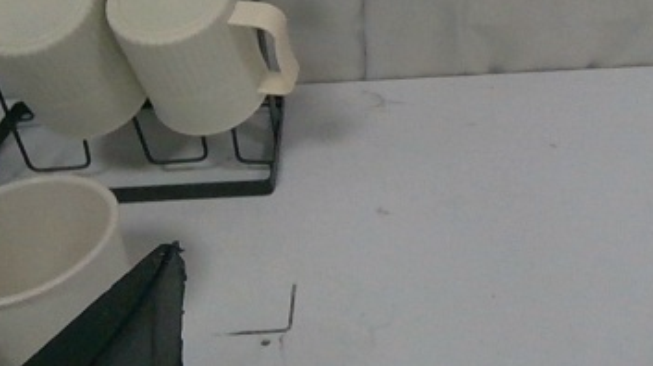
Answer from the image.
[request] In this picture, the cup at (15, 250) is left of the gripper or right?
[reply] left
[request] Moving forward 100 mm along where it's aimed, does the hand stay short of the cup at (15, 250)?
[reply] yes
